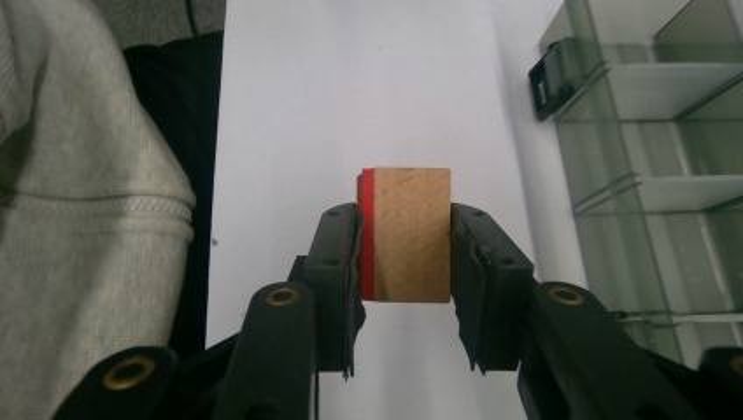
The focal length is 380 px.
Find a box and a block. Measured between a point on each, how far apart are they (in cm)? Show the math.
Box: pixel (666, 132), depth ≈ 19.0 cm
Block: pixel (407, 254), depth ≈ 8.5 cm
Offset in the image plane ≈ 14.9 cm
Depth offset = 19.0 - 8.5 = 10.5 cm
Total distance = √(offset in the image plane² + depth offset²) = √(14.9² + 10.5²) = 18.2 cm
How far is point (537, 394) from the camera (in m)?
0.07
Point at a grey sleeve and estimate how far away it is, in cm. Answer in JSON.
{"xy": [79, 217], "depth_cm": 17.6}
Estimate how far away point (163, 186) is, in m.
0.19
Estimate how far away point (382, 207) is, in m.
0.08
